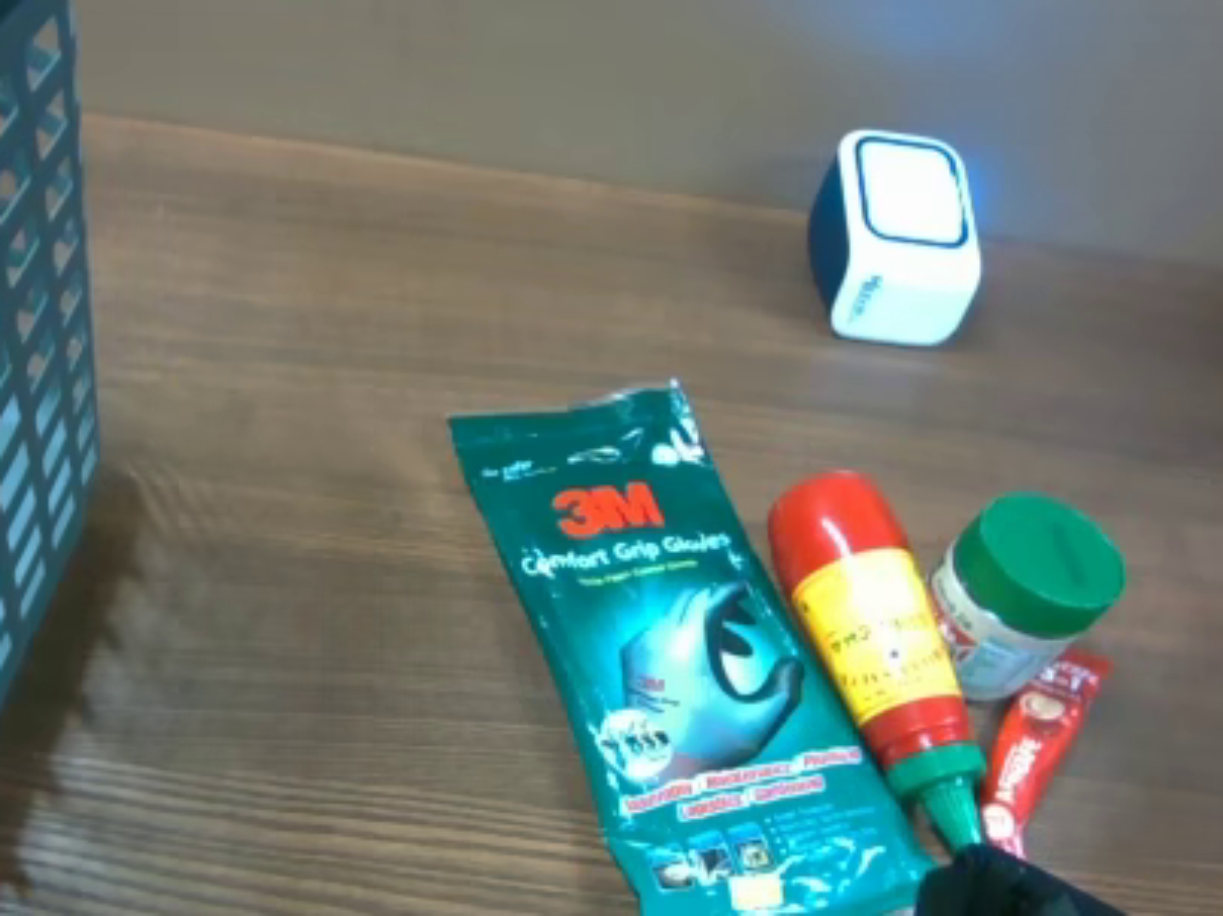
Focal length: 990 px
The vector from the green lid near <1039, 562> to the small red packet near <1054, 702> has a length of 8.6 centimetres.
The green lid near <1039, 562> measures 6.3 centimetres across.
